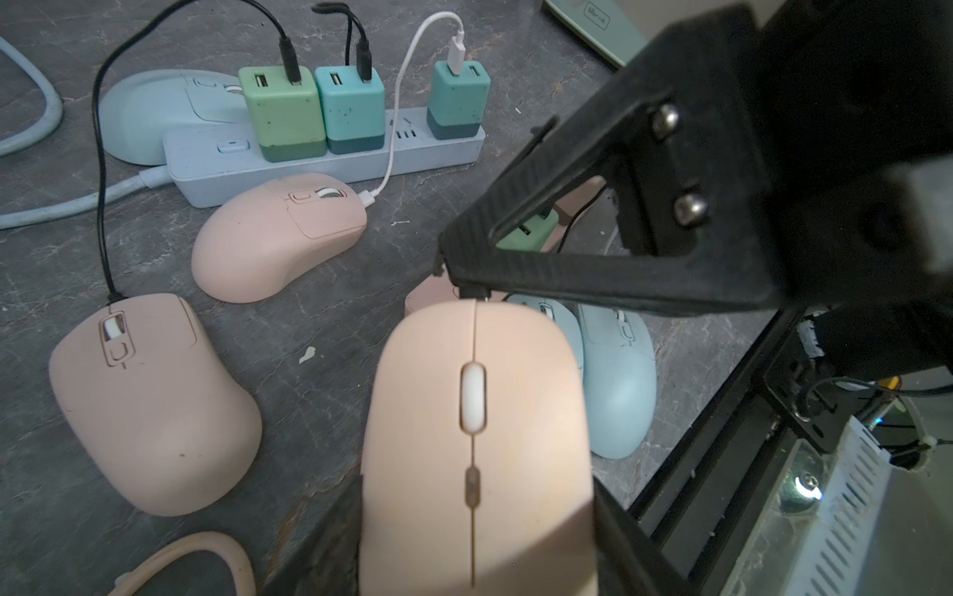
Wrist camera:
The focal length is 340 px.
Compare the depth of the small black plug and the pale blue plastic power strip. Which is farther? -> the pale blue plastic power strip
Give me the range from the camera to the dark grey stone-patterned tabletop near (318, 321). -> around 8.6 inches
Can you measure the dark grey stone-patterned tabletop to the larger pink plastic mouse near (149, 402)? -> around 3.4 inches
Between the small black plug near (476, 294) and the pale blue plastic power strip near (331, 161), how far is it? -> around 7.8 inches
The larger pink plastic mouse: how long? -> around 4.3 inches
